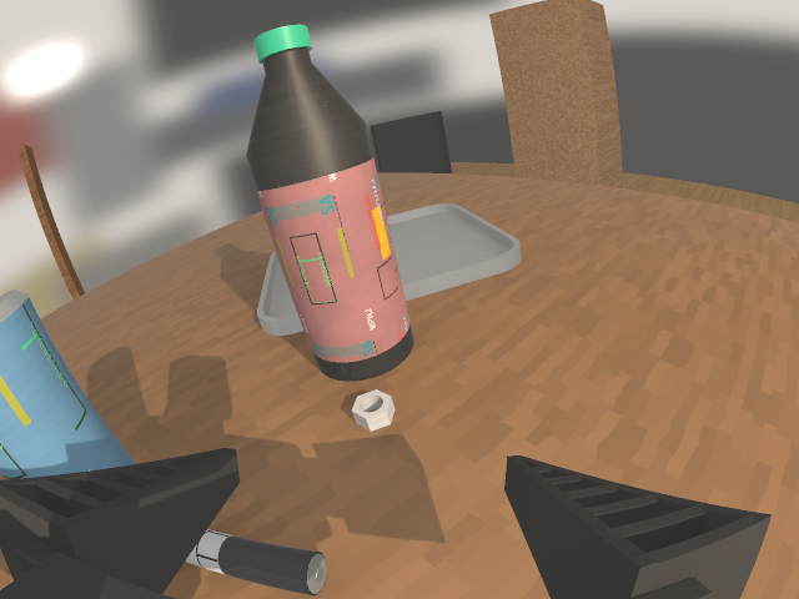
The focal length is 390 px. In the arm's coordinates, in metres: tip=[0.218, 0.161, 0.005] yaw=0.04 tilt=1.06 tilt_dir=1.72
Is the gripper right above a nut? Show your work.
Nut: pixel (371, 404)
Going straight down, the gripper lands at: (399, 541)
Gap right in the picture ≈ -0.016 m
Gap up in the picture ≈ 0.083 m
Picture right, in the arm's axes = (cos(yaw), sin(yaw)) = (cos(0.04), sin(0.04)) = (0.999, 0.040)
Picture up, in the arm's axes = (-sin(yaw), cos(yaw)) = (-0.040, 0.999)
Move = gap right × picture right + gap up × picture up = -0.016 × (0.999, 0.040) + 0.083 × (-0.040, 0.999) = (-0.019, 0.082) m
Target = tip + move = (0.218, 0.161) + (-0.019, 0.082) = (0.199, 0.243) m
Length of the move = √((-0.019)² + 0.082²) = 0.084 m
Lined up (within 0.02 m)? 0.084 ≥ 0.02, so no
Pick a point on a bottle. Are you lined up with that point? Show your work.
Bottle: pixel (326, 214)
Going straight down, the gripper lands at: (399, 541)
Gap right in the picture ≈ -0.017 m
Gap up in the picture ≈ 0.111 m
Picture right, in the arm's axes = (cos(yaw), sin(yaw)) = (cos(0.04), sin(0.04)) = (0.999, 0.040)
Picture up, in the arm's axes = (-sin(yaw), cos(yaw)) = (-0.040, 0.999)
Move = gap right × picture right + gap up × picture up = -0.017 × (0.999, 0.040) + 0.111 × (-0.040, 0.999) = (-0.021, 0.110) m
Target = tip + move = (0.218, 0.161) + (-0.021, 0.110) = (0.197, 0.271) m
Length of the move = √((-0.021)² + 0.110²) = 0.112 m
Lined up (within 0.02 m)? 0.112 ≥ 0.02, so no
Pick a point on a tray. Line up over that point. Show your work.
Tray: pixel (417, 255)
Going straight down, the gripper lands at: (399, 541)
Gap right in the picture ≈ 0.017 m
Gap up in the picture ≈ 0.288 m
Picture right, in the arm's axes = (cos(yaw), sin(yaw)) = (cos(0.04), sin(0.04)) = (0.999, 0.040)
Picture up, in the arm's axes = (-sin(yaw), cos(yaw)) = (-0.040, 0.999)
Move = gap right × picture right + gap up × picture up = 0.017 × (0.999, 0.040) + 0.288 × (-0.040, 0.999) = (0.005, 0.288) m
Target = tip + move = (0.218, 0.161) + (0.005, 0.288) = (0.223, 0.449) m
Length of the move = √(0.005² + 0.288²) = 0.288 m
Already lined up (within 0.02 m)? 0.288 ≥ 0.02, so no
